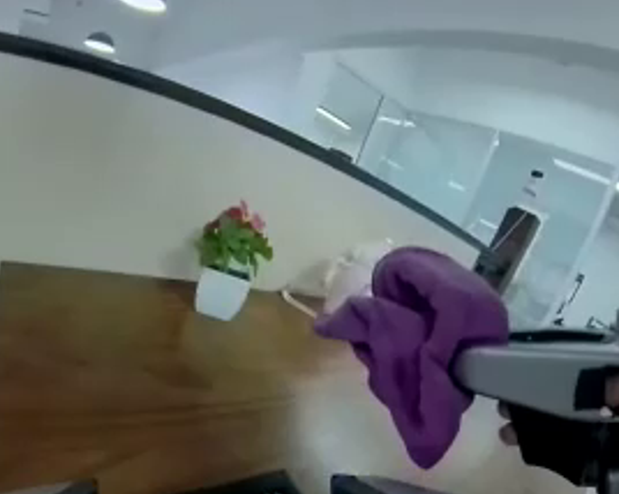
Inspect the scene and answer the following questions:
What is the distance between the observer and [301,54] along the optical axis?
3.396m

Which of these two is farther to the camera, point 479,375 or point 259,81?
point 259,81

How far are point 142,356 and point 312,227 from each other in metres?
0.431

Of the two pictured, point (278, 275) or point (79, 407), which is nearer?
point (79, 407)

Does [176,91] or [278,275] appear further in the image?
[278,275]

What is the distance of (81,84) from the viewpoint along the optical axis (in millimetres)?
346

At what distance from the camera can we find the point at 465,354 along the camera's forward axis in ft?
0.563

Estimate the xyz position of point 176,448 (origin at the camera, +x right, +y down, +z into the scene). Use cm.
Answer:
(-9.2, 14.9, 21.3)

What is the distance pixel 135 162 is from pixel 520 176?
397.1 cm

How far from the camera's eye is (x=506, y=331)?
177 millimetres

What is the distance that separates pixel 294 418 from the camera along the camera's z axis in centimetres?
31.7

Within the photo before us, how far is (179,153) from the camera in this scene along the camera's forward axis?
0.457 metres

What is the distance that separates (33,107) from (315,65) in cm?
348.7

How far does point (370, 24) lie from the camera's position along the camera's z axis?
101.90 inches

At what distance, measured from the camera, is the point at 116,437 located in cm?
19.4

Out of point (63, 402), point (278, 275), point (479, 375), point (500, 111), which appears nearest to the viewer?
point (479, 375)

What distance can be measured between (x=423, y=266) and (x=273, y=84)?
3.850 meters

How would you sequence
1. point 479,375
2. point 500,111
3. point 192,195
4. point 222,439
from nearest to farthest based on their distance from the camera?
point 479,375, point 222,439, point 192,195, point 500,111

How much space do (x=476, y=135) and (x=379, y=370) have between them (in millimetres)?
4299

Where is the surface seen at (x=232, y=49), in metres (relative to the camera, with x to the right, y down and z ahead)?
(-0.763, -2.269, 3.750)

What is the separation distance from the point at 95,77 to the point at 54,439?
15.72 inches

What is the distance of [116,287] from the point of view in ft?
1.328

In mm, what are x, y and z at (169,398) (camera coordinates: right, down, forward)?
(-117, 130, 262)
